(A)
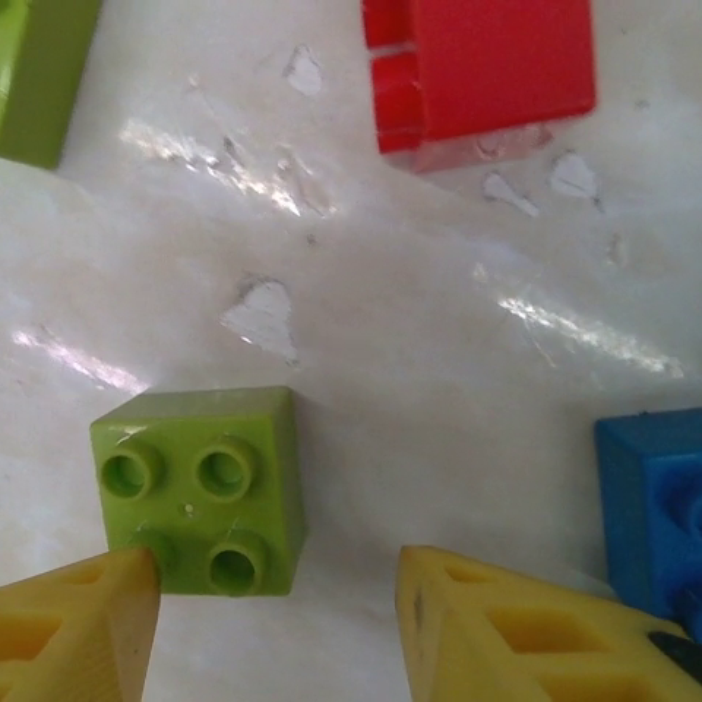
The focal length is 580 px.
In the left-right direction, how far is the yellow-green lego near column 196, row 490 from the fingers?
Left by 13 millimeters
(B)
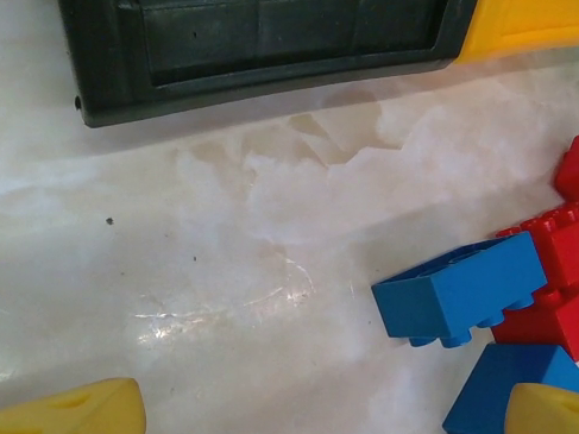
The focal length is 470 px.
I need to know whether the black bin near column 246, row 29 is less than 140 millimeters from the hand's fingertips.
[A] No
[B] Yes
B
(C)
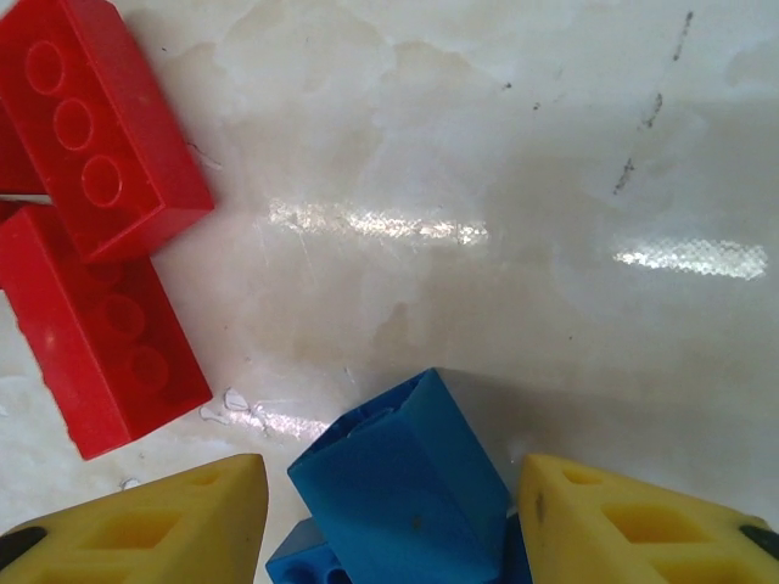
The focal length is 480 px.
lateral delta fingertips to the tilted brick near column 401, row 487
Right by 2 millimeters
